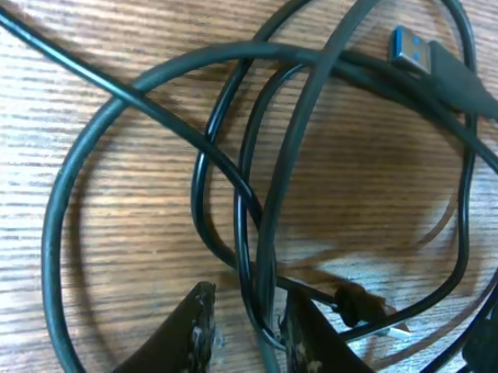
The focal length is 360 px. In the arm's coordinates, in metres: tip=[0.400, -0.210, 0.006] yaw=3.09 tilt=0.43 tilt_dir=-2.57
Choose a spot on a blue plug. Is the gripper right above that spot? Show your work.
Blue plug: at (418, 50)
Spot straight below the gripper: (237, 281)
Offset right in the picture ≈ 0.057 m
Offset up in the picture ≈ 0.068 m
Picture right, in the arm's axes = (cos(yaw), sin(yaw)) = (cos(3.09), sin(3.09)) = (-0.999, 0.052)
Picture up, in the arm's axes = (-sin(yaw), cos(yaw)) = (-0.052, -0.999)
Move = offset right × picture right + offset up × picture up = 0.057 × (-0.999, 0.052) + 0.068 × (-0.052, -0.999) = (-0.060, -0.065) m
Goal = tip + move = (0.400, -0.210) + (-0.060, -0.065) = (0.340, -0.275) m
Length of the move = √((-0.060)² + (-0.065)²) = 0.088 m
Lined up (within 0.02 m)? 0.088 ≥ 0.02, so no
